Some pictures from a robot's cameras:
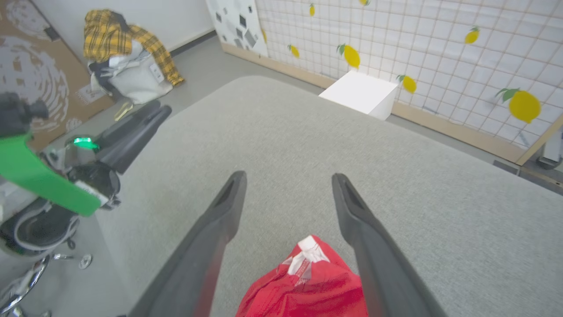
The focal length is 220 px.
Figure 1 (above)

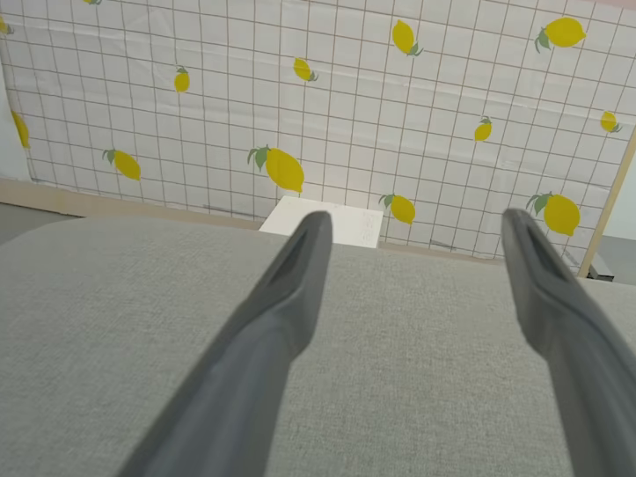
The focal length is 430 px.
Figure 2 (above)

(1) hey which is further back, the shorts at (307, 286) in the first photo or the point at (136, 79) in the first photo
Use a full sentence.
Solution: The point at (136, 79) in the first photo, it's more distant.
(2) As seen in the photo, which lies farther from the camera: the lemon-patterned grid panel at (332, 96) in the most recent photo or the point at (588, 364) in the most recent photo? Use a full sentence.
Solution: The farther one is the lemon-patterned grid panel at (332, 96) in the most recent photo.
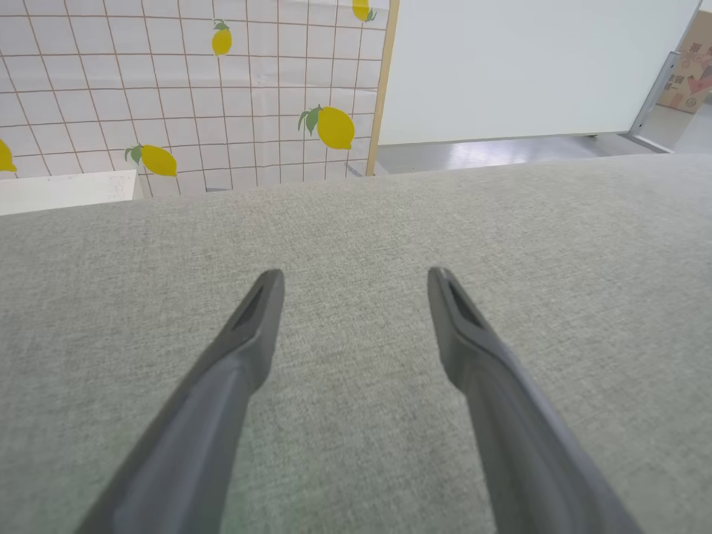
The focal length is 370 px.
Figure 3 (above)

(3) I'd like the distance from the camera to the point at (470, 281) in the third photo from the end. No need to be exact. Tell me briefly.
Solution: Approximately 230 mm.
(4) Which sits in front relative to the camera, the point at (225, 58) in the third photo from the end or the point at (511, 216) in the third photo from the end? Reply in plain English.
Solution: The point at (511, 216) in the third photo from the end, I think.
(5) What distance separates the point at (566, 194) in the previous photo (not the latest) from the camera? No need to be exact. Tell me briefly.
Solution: Somewhere near 794 mm.
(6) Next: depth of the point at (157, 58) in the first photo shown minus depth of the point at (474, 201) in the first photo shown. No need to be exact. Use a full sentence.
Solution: The point at (157, 58) in the first photo shown sits 1069 mm further back.
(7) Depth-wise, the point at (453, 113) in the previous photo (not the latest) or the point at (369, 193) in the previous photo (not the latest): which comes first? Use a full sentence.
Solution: Pretty sure it's the point at (453, 113) in the previous photo (not the latest).
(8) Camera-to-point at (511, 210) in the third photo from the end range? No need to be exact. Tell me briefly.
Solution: It's roughly 276 mm from the lens.
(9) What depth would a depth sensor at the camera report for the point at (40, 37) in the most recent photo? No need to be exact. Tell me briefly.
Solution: Somewhere near 450 mm.
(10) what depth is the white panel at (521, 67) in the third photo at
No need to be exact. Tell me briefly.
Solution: Roughly 1002 mm from the viewpoint.
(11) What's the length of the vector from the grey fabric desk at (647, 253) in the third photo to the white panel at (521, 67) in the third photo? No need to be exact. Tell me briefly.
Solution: About 1017 mm apart.
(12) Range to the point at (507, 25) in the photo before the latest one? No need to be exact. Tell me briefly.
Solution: Approximately 669 mm.
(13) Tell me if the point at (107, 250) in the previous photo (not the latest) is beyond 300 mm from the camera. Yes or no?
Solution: yes
